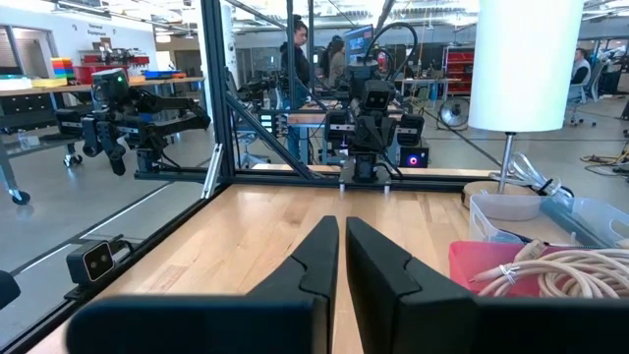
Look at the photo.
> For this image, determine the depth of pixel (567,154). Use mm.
I'd say 4030 mm.
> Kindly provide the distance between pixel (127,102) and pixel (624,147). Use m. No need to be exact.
5.70 m or so.
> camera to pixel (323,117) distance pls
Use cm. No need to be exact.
That's 203 cm.
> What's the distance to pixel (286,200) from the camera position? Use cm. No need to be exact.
73 cm or so.
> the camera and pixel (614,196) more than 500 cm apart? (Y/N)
N.
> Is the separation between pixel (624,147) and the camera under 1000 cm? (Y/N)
Y.
